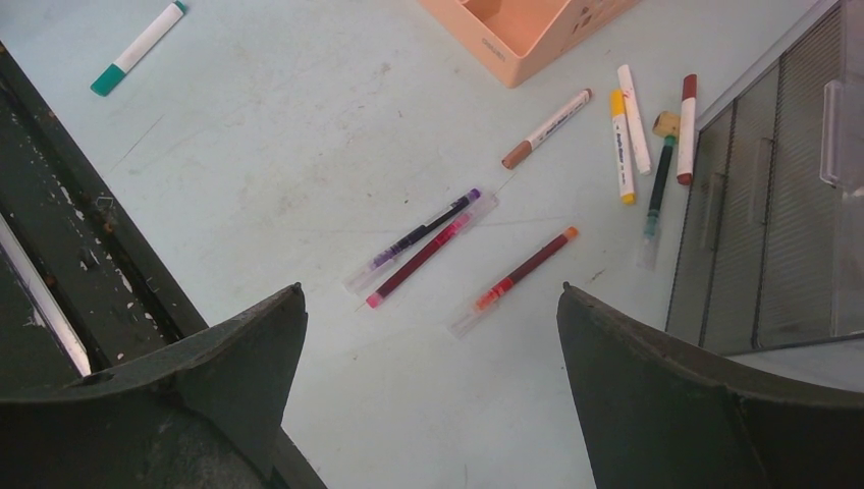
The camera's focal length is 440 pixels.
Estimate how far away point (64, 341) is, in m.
0.327
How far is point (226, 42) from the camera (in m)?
0.434
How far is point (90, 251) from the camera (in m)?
0.354
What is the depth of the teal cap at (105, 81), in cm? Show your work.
Real span: about 3.0 cm
Edge pixels: (95, 92), (119, 68)
Span in the image = sqrt((119 - 95)^2 + (92 - 68)^2) = 34 px
Distance from the camera = focal length * real span / span in the image = 440 * 3.0 / 34 = 38.8 cm
